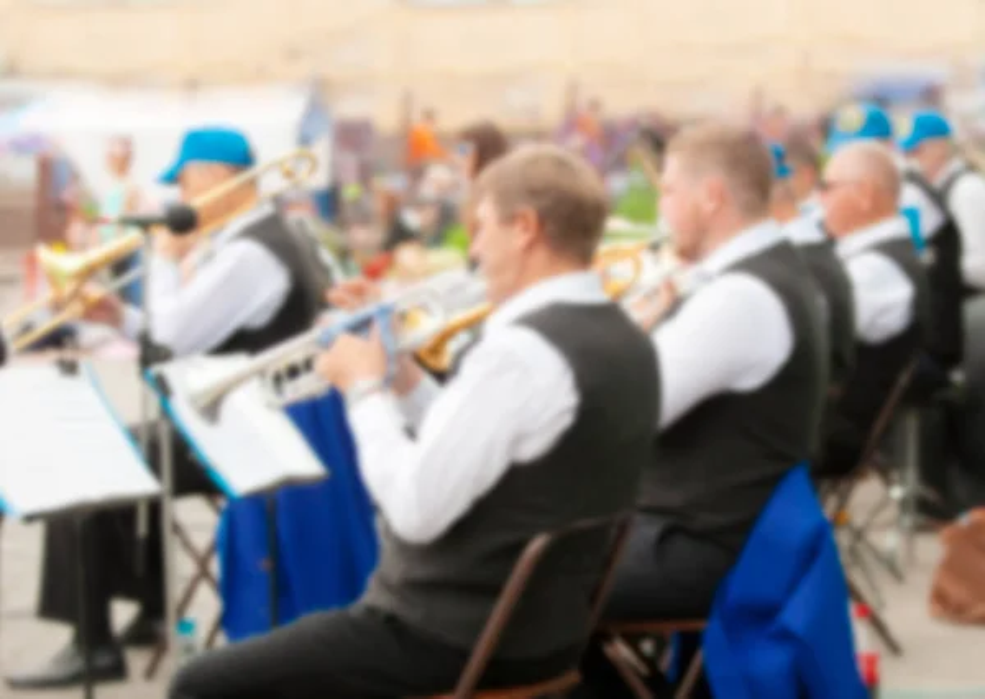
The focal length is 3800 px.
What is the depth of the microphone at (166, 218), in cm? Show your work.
Opposite edges: (100, 219), (198, 219)
True span parallel to the image plane ≈ 20.7 cm
Apparent span = 198 - 100 = 98 px
Depth = focal length · true span / apparent span = 3800 · 20.7 / 98 = 802.7 cm
